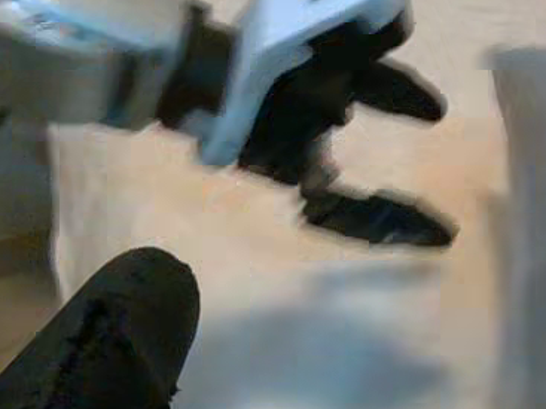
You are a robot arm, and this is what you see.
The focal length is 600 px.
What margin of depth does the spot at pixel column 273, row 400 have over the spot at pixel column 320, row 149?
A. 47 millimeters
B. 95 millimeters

A. 47 millimeters

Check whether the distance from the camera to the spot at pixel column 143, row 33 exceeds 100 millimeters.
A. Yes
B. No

A. Yes

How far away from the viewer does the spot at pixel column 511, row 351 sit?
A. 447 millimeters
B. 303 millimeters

B. 303 millimeters

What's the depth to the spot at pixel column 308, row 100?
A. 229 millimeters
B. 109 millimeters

A. 229 millimeters

